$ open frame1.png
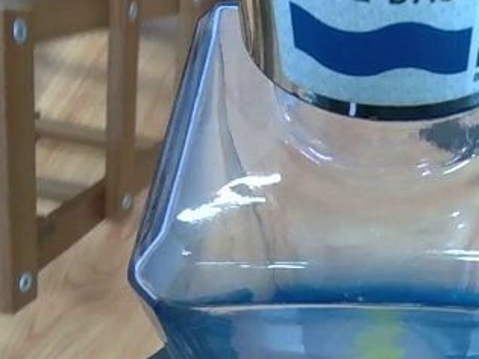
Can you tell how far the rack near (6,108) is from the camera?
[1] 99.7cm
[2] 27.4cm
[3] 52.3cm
2
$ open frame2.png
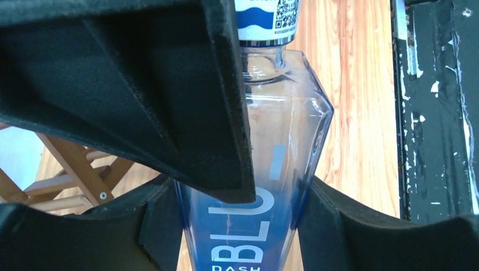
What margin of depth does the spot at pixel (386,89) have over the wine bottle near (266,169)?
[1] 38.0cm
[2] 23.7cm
2
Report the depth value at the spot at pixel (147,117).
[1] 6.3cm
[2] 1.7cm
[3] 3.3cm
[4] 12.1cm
1
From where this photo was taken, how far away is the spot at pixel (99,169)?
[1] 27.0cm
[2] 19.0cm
1
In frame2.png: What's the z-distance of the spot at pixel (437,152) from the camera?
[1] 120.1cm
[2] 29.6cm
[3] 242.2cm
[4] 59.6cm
2
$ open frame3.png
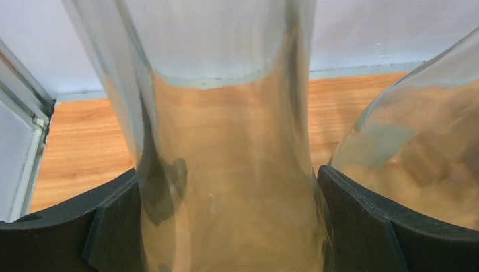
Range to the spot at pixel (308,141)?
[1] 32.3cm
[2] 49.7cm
1
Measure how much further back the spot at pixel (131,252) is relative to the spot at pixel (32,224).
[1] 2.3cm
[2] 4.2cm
2
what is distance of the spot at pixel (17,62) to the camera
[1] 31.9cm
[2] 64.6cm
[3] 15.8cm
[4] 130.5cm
1
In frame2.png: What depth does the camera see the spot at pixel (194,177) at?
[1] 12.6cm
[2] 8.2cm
2
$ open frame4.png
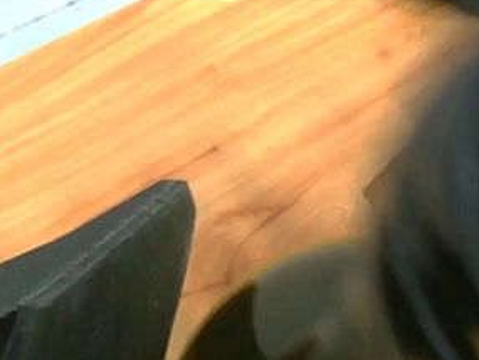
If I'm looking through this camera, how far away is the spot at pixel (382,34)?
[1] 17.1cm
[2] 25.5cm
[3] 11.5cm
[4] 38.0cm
4
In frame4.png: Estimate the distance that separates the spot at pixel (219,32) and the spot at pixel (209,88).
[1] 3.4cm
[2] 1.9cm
1
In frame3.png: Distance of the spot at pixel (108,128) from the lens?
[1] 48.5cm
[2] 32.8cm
2
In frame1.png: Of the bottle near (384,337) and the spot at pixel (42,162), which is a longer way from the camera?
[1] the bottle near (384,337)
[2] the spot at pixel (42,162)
2
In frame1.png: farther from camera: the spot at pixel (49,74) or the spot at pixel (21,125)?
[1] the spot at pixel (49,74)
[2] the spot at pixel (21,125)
1
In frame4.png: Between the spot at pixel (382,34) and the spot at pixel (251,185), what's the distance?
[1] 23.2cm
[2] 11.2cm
2
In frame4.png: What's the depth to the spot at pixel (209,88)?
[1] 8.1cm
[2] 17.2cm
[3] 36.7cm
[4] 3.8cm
3
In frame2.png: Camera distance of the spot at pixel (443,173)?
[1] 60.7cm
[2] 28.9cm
2
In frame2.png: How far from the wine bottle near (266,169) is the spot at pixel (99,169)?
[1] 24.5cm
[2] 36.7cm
1
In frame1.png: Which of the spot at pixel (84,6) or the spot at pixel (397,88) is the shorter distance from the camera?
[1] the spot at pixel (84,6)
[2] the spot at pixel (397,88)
2
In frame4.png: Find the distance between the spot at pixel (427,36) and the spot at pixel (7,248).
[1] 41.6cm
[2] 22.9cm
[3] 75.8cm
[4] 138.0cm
2
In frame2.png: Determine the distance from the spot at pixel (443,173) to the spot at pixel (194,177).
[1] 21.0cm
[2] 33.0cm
2
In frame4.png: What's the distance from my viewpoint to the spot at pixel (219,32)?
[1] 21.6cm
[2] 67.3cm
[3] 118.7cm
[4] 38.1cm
4
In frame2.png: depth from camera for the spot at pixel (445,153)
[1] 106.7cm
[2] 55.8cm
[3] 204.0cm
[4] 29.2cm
4
